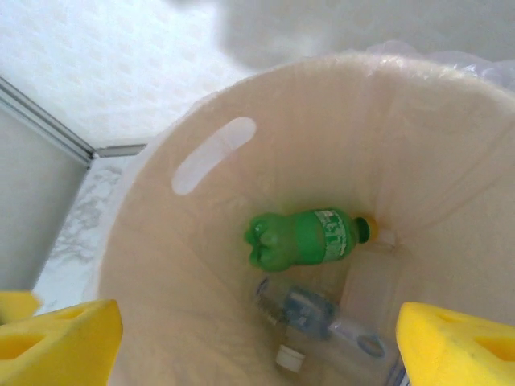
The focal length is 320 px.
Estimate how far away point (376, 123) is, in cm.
24.6
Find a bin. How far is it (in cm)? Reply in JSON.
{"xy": [200, 264], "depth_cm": 29.3}
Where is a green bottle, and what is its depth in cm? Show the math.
Location: (306, 240)
Endpoints: (303, 211), (313, 264)
Size in pixels = sqrt((313 - 303)^2 + (264 - 211)^2) = 54 px
Actual size ≈ 5.9 cm
Distance from the camera = focal length * actual size / size in pixels = 320 * 5.9 / 54 = 35.0 cm
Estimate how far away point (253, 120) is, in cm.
26.2
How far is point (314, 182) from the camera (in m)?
0.33
